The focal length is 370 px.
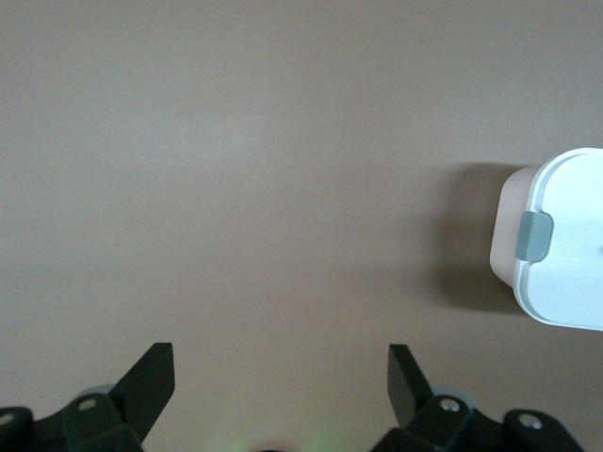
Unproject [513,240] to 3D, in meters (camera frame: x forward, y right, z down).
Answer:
(0.507, 0.293, 0.015)

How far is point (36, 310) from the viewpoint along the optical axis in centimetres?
66.1

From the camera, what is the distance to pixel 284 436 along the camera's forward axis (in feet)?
2.215

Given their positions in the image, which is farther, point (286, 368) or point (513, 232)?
point (286, 368)

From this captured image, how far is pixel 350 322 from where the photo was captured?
2.095 ft

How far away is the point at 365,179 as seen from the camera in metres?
0.604

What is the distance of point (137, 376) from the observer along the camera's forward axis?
0.124 m

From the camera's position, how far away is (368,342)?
642mm

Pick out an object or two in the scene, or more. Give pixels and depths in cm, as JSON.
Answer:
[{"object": "box", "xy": [555, 250], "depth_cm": 45.0}]

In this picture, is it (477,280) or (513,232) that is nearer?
(513,232)

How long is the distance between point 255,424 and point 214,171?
0.467m

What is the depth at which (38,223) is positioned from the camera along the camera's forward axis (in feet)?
2.090

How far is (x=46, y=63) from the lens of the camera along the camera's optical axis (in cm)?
59.7

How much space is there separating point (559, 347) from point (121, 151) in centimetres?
82.5

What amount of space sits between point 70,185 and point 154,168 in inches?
6.03

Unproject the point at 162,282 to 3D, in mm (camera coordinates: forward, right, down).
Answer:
(642, -250, 92)

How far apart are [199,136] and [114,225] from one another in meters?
0.216
